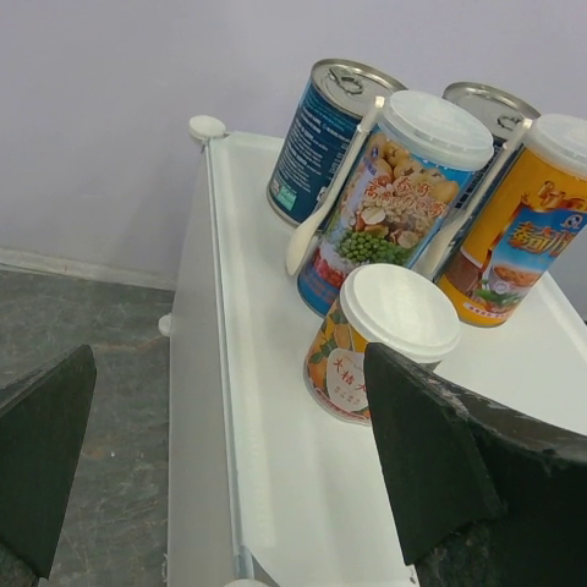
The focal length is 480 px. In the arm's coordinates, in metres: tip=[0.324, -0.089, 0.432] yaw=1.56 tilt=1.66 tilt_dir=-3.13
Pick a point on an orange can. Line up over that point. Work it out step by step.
Orange can: pixel (560, 182)
Where the gripper would land: (176, 496)
Offset right in the image ≈ 0.200 m
Offset up in the image ≈ 0.151 m
Image right, in the arm's axes = (cos(yaw), sin(yaw)) = (cos(1.56), sin(1.56)) = (0.011, 1.000)
Image up, in the arm's axes = (-sin(yaw), cos(yaw)) = (-1.000, 0.011)
Move = offset right × image right + offset up × image up = 0.200 × (0.011, 1.000) + 0.151 × (-1.000, 0.011) = (-0.149, 0.202) m
New position = tip + move = (0.324, -0.089) + (-0.149, 0.202) = (0.175, 0.113) m
Length of the move = √((-0.149)² + 0.202²) = 0.251 m
Lined up before the move (within 0.02 m)? 0.251 ≥ 0.02, so no
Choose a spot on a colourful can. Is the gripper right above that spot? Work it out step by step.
Colourful can: pixel (343, 88)
Where the gripper would land: (176, 496)
Offset right in the image ≈ 0.088 m
Offset up in the image ≈ 0.264 m
Image right, in the arm's axes = (cos(yaw), sin(yaw)) = (cos(1.56), sin(1.56)) = (0.011, 1.000)
Image up, in the arm's axes = (-sin(yaw), cos(yaw)) = (-1.000, 0.011)
Move = offset right × image right + offset up × image up = 0.088 × (0.011, 1.000) + 0.264 × (-1.000, 0.011) = (-0.263, 0.091) m
New position = tip + move = (0.324, -0.089) + (-0.263, 0.091) = (0.061, 0.002) m
Length of the move = √((-0.263)² + 0.091²) = 0.278 m
Lined up (within 0.02 m)? 0.278 ≥ 0.02, so no
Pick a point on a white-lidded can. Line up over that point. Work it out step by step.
White-lidded can: pixel (387, 305)
Where the gripper would land: (176, 496)
Offset right in the image ≈ 0.095 m
Offset up in the image ≈ 0.080 m
Image right, in the arm's axes = (cos(yaw), sin(yaw)) = (cos(1.56), sin(1.56)) = (0.011, 1.000)
Image up, in the arm's axes = (-sin(yaw), cos(yaw)) = (-1.000, 0.011)
Move = offset right × image right + offset up × image up = 0.095 × (0.011, 1.000) + 0.080 × (-1.000, 0.011) = (-0.079, 0.096) m
New position = tip + move = (0.324, -0.089) + (-0.079, 0.096) = (0.245, 0.007) m
Length of the move = √((-0.079)² + 0.096²) = 0.124 m
Lined up before the move (within 0.02 m)? 0.124 ≥ 0.02, so no
